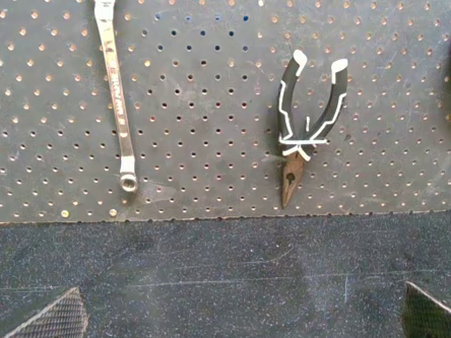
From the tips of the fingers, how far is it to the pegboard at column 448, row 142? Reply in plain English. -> Straight-line range from the fingertips to the pegboard at column 448, row 142: 36 centimeters.
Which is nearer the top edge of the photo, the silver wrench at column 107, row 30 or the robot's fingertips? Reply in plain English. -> The silver wrench at column 107, row 30 is closer to the top edge than the robot's fingertips.
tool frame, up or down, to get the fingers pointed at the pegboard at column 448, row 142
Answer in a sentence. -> For pointing at the pegboard at column 448, row 142, the required vertical shift in the tool frame is down.
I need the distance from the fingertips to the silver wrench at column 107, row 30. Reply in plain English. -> Straight-line range from the fingertips to the silver wrench at column 107, row 30: 26 centimeters.
